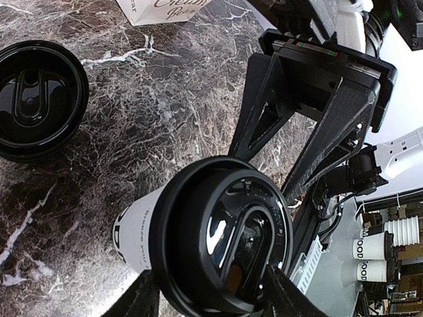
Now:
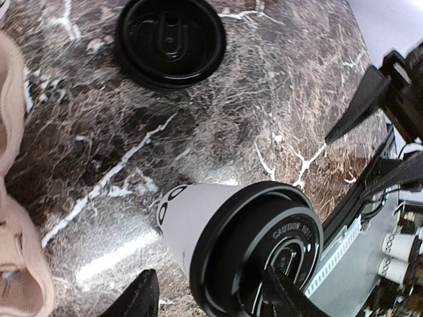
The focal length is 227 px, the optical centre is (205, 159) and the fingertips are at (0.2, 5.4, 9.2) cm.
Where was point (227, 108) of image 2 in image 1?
[116, 166]
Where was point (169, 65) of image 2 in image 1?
[36, 130]
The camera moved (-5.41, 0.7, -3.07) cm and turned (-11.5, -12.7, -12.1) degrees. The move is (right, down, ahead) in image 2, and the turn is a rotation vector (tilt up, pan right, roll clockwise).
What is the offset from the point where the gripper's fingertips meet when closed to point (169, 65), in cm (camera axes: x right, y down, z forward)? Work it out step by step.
Match in image 1: (36, 130)
Lens distortion: too large to triangulate
Depth by eye: about 17.0 cm
Right of the camera: about -2.9 cm
Down from the camera: about -7.5 cm
From the fingertips = (right, down, depth) - fingertips = (-2.9, -7.5, 17.0) - (0.2, 5.4, 9.2) = (-3.1, -12.9, 7.8) cm
Would closing now pinch that exact spot? no
